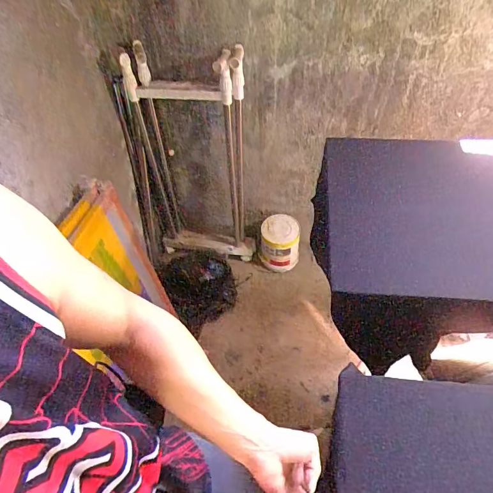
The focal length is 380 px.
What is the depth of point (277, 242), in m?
1.571
